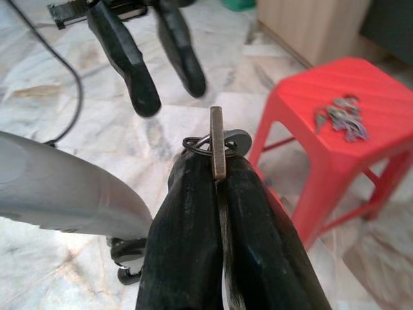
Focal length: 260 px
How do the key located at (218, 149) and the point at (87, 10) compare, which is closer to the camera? The key located at (218, 149)
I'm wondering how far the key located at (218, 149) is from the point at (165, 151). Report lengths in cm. 103.1 centimetres
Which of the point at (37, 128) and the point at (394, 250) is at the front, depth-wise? The point at (394, 250)
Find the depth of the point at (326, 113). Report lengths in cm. 54.6 centimetres
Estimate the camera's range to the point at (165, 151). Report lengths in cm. 109.5 centimetres
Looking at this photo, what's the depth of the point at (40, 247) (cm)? 90.2 centimetres
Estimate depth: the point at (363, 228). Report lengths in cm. 85.0 centimetres
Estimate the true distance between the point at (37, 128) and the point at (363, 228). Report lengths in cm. 143.3 centimetres
